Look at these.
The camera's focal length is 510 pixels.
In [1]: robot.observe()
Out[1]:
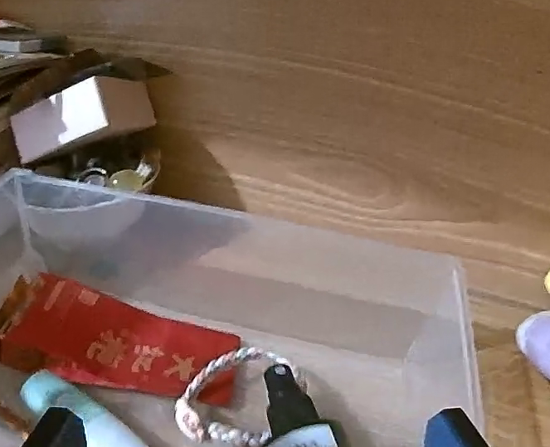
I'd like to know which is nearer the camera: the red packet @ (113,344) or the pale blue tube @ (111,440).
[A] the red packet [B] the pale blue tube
[B] the pale blue tube
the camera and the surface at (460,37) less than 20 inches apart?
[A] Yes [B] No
[A] Yes
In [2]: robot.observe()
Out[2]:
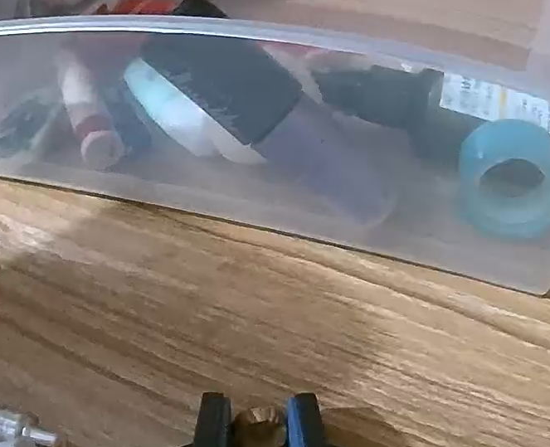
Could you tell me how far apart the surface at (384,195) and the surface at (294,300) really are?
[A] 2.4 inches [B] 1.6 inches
[B] 1.6 inches
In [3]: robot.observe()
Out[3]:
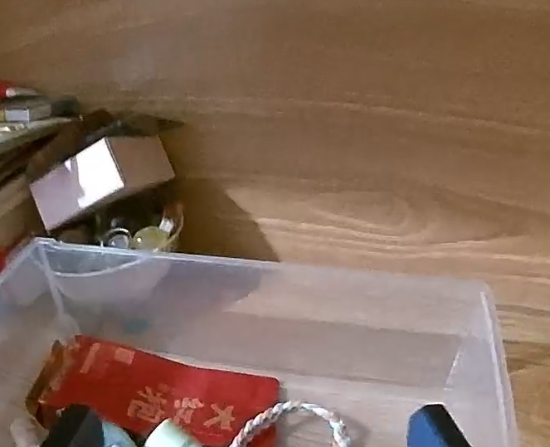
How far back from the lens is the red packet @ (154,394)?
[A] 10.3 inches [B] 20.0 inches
[A] 10.3 inches
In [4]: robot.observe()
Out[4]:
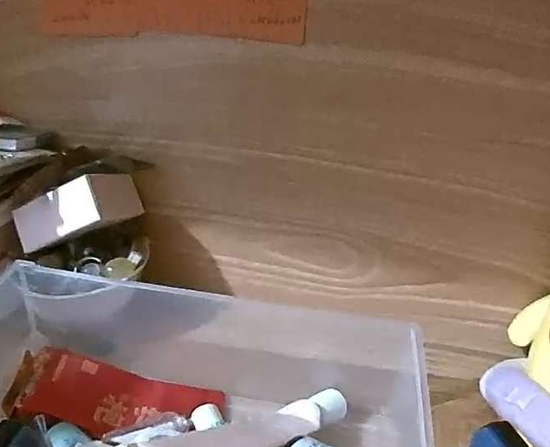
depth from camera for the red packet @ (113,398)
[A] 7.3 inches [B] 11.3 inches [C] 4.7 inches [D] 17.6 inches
[B] 11.3 inches
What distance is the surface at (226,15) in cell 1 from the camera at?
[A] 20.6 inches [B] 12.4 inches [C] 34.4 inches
[B] 12.4 inches
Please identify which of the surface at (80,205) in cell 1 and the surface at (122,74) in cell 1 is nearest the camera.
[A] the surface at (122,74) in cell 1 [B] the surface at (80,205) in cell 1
[B] the surface at (80,205) in cell 1
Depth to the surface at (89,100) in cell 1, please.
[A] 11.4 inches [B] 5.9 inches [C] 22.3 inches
[A] 11.4 inches
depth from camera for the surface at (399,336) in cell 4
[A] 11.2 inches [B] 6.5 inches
[A] 11.2 inches
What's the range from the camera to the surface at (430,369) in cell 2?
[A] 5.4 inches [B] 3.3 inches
[A] 5.4 inches
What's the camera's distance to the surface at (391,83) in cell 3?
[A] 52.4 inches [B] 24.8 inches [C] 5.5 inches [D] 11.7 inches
[D] 11.7 inches
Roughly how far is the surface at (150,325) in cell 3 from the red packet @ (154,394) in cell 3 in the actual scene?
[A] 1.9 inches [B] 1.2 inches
[A] 1.9 inches
